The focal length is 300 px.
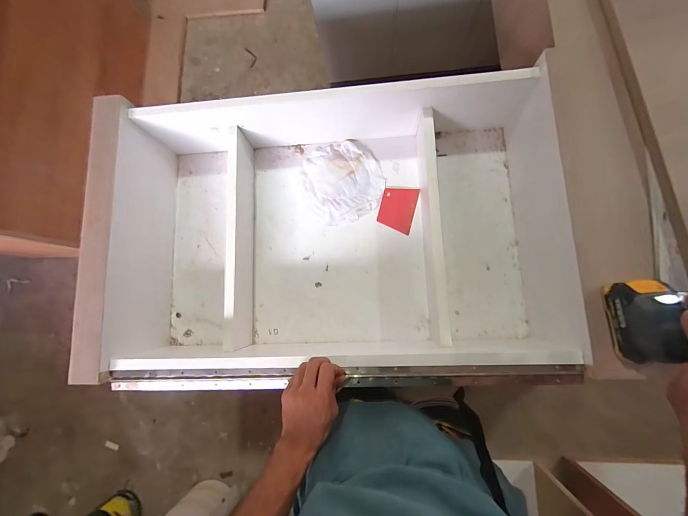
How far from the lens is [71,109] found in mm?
1109

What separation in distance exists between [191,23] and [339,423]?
178.7 centimetres

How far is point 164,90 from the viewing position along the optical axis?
1.48 metres

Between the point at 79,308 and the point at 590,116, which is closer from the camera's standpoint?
the point at 590,116

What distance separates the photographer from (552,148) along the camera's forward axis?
51.7 centimetres

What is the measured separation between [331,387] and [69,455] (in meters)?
1.34

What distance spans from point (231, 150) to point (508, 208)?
62.2 centimetres

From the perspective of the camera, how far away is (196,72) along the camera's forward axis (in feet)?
4.53

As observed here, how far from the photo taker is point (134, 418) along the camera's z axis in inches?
49.16

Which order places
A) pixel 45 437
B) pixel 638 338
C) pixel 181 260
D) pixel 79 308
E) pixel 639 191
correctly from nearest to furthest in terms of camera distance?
pixel 638 338 < pixel 639 191 < pixel 79 308 < pixel 181 260 < pixel 45 437

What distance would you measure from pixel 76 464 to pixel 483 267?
1.63 m

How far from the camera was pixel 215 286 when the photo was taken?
0.72 meters

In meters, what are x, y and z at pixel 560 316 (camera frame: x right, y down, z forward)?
(0.387, 0.105, 0.531)

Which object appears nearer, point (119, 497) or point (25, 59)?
point (25, 59)

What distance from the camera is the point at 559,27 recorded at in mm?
521

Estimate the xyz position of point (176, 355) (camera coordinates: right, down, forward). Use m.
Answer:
(-0.378, 0.221, 0.668)

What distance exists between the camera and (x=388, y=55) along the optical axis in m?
1.16

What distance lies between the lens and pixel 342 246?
696 mm

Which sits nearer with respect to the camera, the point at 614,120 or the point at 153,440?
the point at 614,120

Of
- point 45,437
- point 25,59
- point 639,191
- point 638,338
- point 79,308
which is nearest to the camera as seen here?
point 638,338

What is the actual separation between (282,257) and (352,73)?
925 millimetres

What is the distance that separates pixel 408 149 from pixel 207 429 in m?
1.29

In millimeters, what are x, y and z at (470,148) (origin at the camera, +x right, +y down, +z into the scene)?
(298, -257, 698)
